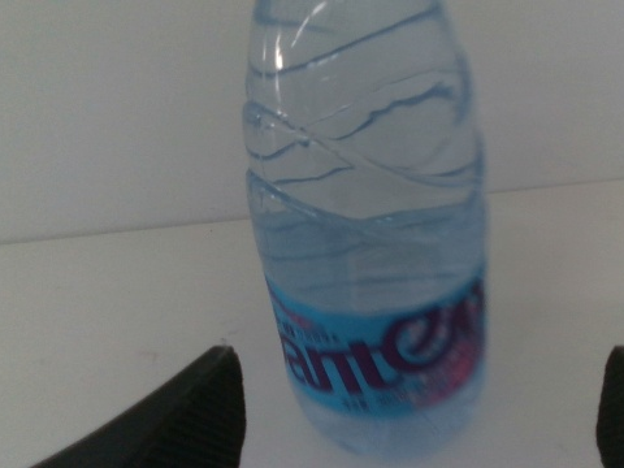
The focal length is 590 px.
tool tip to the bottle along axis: 3 cm
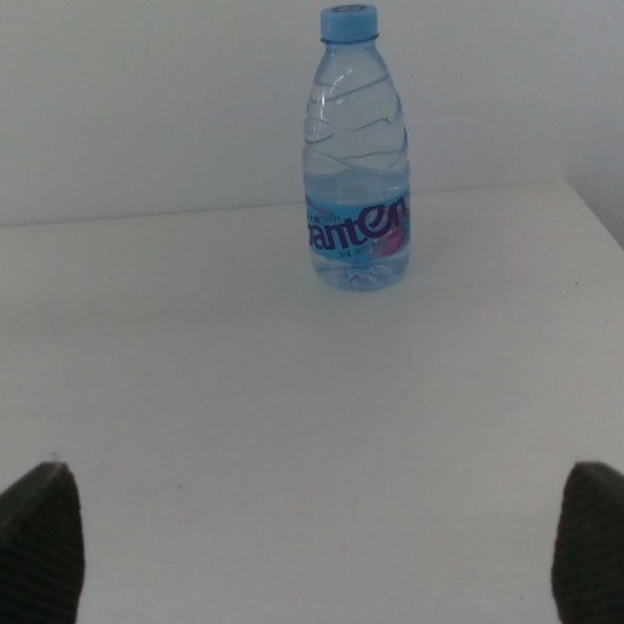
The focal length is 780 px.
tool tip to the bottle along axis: 35 cm
